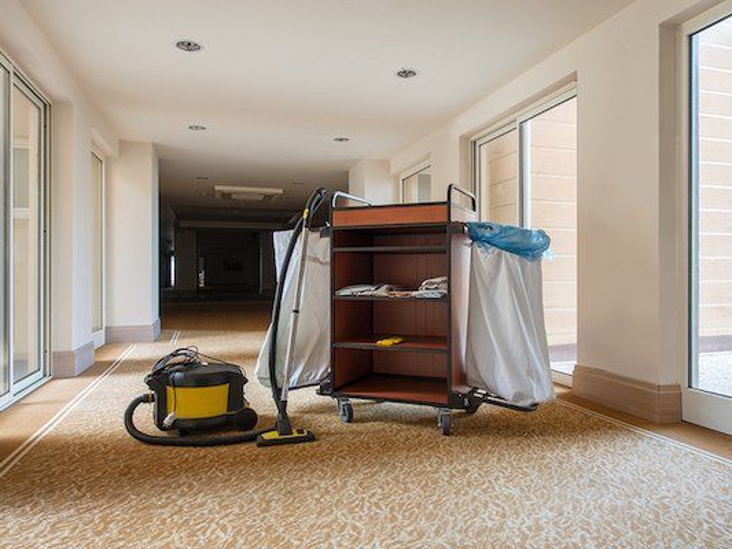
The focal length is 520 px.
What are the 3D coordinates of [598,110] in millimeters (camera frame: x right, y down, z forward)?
(1527, -1079, 3394)

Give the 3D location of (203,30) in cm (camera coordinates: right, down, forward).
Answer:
(-107, -161, 351)

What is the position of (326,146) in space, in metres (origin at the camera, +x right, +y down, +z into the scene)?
(-0.51, -1.65, 6.78)

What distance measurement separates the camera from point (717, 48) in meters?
2.81

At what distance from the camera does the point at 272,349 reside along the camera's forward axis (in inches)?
112

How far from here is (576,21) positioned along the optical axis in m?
3.33

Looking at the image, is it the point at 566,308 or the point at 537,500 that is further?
the point at 566,308

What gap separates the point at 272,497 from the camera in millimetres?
1957

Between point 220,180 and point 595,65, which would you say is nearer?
point 595,65

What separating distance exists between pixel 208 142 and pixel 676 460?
5959mm

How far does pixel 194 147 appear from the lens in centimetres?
687

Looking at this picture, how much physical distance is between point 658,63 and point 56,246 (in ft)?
14.5

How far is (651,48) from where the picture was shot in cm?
296

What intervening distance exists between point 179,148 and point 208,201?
5.71m

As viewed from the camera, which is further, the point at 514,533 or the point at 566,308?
the point at 566,308

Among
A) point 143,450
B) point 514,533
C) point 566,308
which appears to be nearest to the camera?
point 514,533

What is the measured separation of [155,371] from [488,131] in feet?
12.5

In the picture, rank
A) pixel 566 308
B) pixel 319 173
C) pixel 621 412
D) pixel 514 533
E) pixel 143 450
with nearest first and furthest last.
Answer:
pixel 514 533 → pixel 143 450 → pixel 621 412 → pixel 566 308 → pixel 319 173

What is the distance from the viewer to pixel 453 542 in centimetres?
161

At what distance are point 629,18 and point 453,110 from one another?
88.8 inches

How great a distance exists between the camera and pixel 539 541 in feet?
5.28

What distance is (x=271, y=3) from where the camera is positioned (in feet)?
10.3

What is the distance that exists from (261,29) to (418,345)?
232 cm
